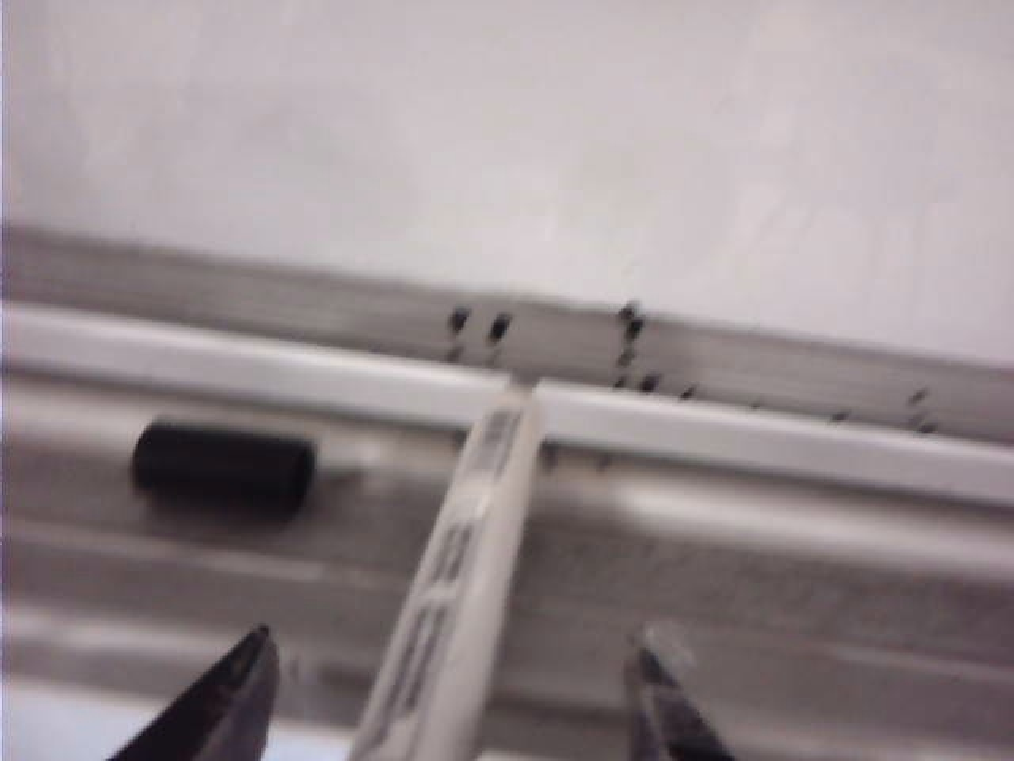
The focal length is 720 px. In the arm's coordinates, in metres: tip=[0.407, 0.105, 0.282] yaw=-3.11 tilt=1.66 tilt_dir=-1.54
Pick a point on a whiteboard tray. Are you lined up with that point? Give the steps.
Whiteboard tray: pixel (824, 525)
Spot straight below the gripper: (448, 658)
Offset right in the image: about 0.076 m
Offset up in the image: about 0.059 m
Image right, in the arm's axes = (cos(yaw), sin(yaw)) = (cos(-3.11), sin(-3.11)) = (-1.000, -0.032)
Image up, in the arm's axes = (-sin(yaw), cos(yaw)) = (0.032, -1.000)
Move = offset right * image right + offset up * image up = 0.076 * (-1.000, -0.032) + 0.059 * (0.032, -1.000) = (-0.074, -0.061) m
Target = tip + move = (0.407, 0.105) + (-0.074, -0.061) = (0.333, 0.044) m
Distance to move = sqrt((-0.074)^2 + (-0.061)^2) = 0.096 m
Lined up (within 0.02 m)? 0.096 >= 0.02, so no
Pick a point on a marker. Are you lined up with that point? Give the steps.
Marker: pixel (461, 588)
Spot straight below the gripper: (448, 658)
Offset right in the image: about 0.001 m
Offset up in the image: about 0.013 m
Image right, in the arm's axes = (cos(yaw), sin(yaw)) = (cos(-3.11), sin(-3.11)) = (-1.000, -0.032)
Image up, in the arm's axes = (-sin(yaw), cos(yaw)) = (0.032, -1.000)
Move = offset right * image right + offset up * image up = 0.001 * (-1.000, -0.032) + 0.013 * (0.032, -1.000) = (-0.001, -0.013) m
Target = tip + move = (0.407, 0.105) + (-0.001, -0.013) = (0.406, 0.092) m
Distance to move = sqrt((-0.001)^2 + (-0.013)^2) = 0.013 m
Lined up (within 0.02 m)? 0.013 < 0.02, so yes
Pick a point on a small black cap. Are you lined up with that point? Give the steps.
Small black cap: pixel (224, 463)
Spot straight below the gripper: (448, 658)
Offset right in the image: about -0.049 m
Offset up in the image: about 0.052 m
Image right, in the arm's axes = (cos(yaw), sin(yaw)) = (cos(-3.11), sin(-3.11)) = (-1.000, -0.032)
Image up, in the arm's axes = (-sin(yaw), cos(yaw)) = (0.032, -1.000)
Move = offset right * image right + offset up * image up = -0.049 * (-1.000, -0.032) + 0.052 * (0.032, -1.000) = (0.051, -0.050) m
Target = tip + move = (0.407, 0.105) + (0.051, -0.050) = (0.458, 0.055) m
Distance to move = sqrt(0.051^2 + (-0.050)^2) = 0.071 m
Lined up (within 0.02 m)? 0.071 >= 0.02, so no
